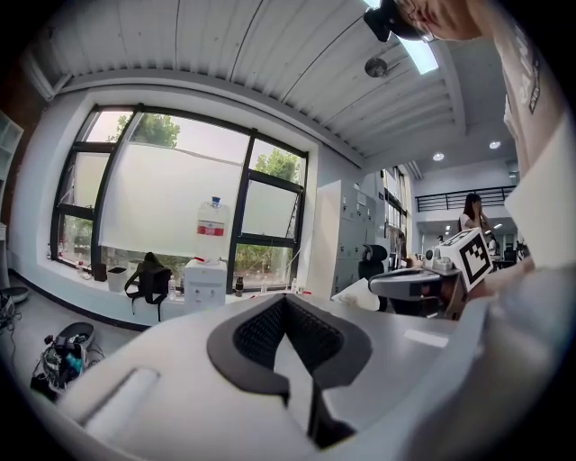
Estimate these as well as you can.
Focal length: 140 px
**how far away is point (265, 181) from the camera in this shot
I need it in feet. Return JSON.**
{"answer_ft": 5.9}

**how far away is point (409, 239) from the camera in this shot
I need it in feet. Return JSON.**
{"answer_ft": 16.4}

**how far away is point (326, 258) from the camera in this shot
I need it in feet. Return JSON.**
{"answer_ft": 5.0}

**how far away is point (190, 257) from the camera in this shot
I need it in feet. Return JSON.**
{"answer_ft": 4.5}

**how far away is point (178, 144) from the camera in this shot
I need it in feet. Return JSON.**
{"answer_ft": 4.2}

